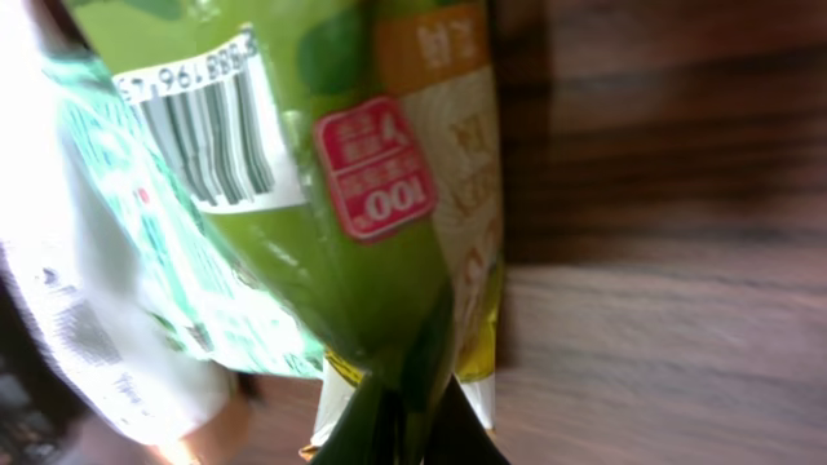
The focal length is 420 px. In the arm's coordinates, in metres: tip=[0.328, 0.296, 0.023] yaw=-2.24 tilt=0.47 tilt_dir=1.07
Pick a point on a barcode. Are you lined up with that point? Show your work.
Barcode: at (211, 120)
Going straight down, the gripper lands at: (460, 303)
Error right in the picture ≈ -0.029 m
Error up in the picture ≈ 0.059 m
Picture right, in the arm's axes = (cos(yaw), sin(yaw)) = (cos(-2.24), sin(-2.24)) = (-0.620, -0.784)
Picture up, in the arm's axes = (-sin(yaw), cos(yaw)) = (0.784, -0.620)
Move = error right × picture right + error up × picture up = -0.029 × (-0.620, -0.784) + 0.059 × (0.784, -0.620) = (0.064, -0.014) m
Goal = tip + move = (0.328, 0.296) + (0.064, -0.014) = (0.392, 0.282) m
Length of the move = √(0.064² + (-0.014)²) = 0.066 m
Lined up (within 0.02 m)? 0.066 ≥ 0.02, so no
